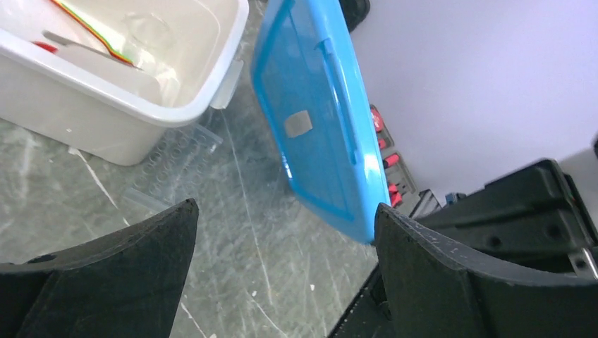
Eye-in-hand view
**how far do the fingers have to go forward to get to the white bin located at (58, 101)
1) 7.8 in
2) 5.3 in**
2)

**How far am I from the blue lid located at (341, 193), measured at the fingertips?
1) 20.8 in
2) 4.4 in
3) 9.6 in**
2)

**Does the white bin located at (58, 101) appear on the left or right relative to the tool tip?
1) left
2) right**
1)

